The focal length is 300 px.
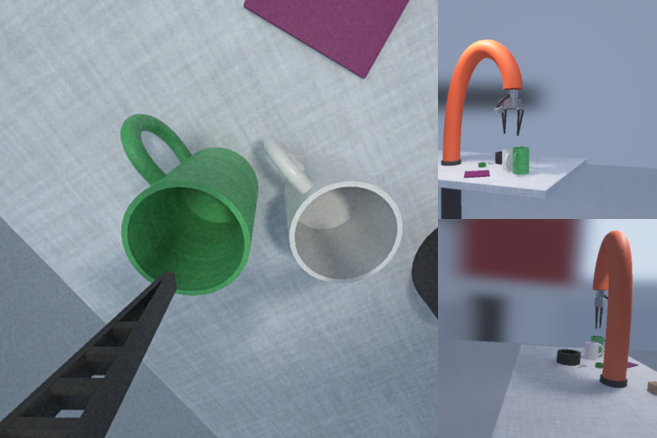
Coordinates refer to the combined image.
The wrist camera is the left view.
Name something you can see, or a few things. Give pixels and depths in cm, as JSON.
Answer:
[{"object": "mug", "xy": [337, 218], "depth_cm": 23.7}]

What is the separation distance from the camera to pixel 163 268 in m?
0.181

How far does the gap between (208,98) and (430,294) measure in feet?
0.768

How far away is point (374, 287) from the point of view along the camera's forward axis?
260mm

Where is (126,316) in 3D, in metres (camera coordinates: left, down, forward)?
(0.025, 0.028, 0.091)

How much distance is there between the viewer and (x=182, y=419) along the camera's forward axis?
5.451 feet

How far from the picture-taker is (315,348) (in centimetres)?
29.9

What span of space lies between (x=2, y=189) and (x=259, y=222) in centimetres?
21.3

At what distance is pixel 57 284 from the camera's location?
4.654 feet

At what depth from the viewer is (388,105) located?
7.92 inches

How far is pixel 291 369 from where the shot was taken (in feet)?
1.031

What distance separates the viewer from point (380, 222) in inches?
7.22

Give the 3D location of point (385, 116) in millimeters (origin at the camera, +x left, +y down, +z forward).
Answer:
(-127, -78, 204)
